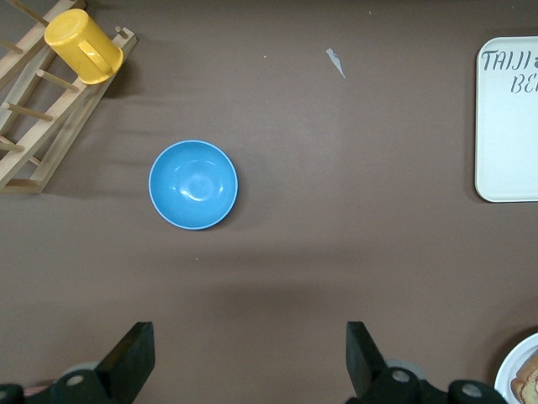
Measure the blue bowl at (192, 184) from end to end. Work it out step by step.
Real size ≈ 13.7 cm
Edge pixels: (161, 153), (225, 216)
Size in the image = sqrt((225 - 161)^2 + (216 - 153)^2) = 90 px
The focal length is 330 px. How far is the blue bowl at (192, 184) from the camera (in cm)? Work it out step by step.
Distance = focal length * real size / size in the image = 330 * 13.7 / 90 = 50.2 cm
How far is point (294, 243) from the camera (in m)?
0.55
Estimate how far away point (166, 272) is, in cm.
55.4
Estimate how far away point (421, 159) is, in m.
0.54
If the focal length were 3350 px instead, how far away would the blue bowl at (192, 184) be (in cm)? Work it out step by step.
Distance = focal length * real size / size in the image = 3350 * 13.7 / 90 = 509.9 cm
